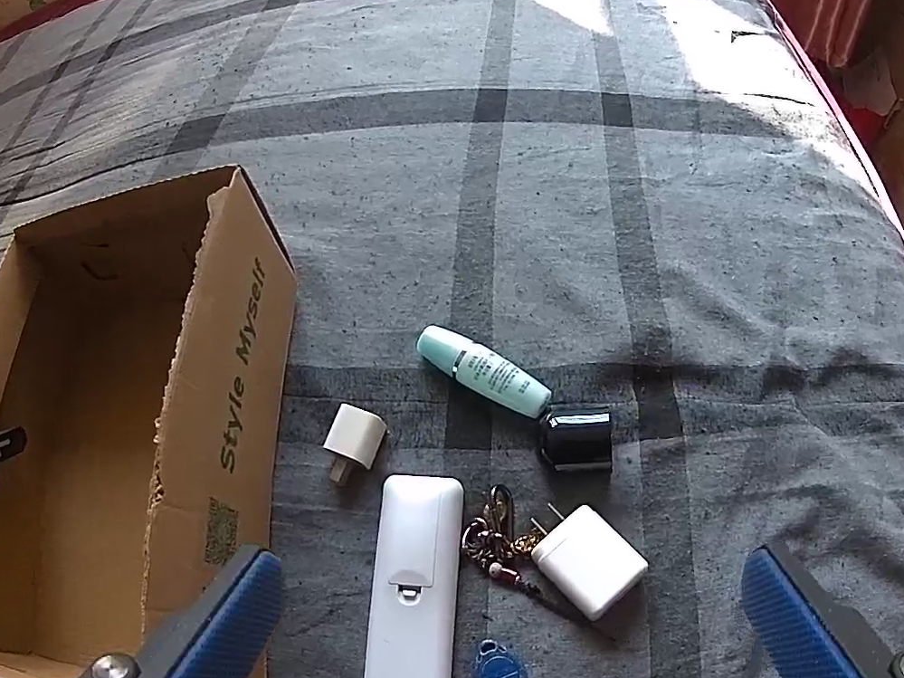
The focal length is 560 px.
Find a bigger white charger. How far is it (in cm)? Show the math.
Pixel: (589, 560)
Edge pixels: (553, 583), (611, 526)
Size in pixels = √((611 − 553)² + (583 − 526)²) = 81 px
Real size ≈ 4.3 cm
Depth = focal length × real size ÷ size in pixels = 560 × 4.3 ÷ 81 = 29.7 cm
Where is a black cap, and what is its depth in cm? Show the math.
Pixel: (576, 439)
Edge pixels: (537, 439), (611, 439)
Size in pixels = 611 − 537 = 74 px
Real size ≈ 4.0 cm
Depth = focal length × real size ÷ size in pixels = 560 × 4.0 ÷ 74 = 30.3 cm
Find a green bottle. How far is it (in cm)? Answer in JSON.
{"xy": [484, 372], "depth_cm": 32.5}
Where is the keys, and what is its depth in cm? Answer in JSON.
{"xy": [497, 544], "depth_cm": 29.8}
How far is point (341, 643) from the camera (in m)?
0.273
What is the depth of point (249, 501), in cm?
27.3
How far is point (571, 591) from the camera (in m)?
0.273
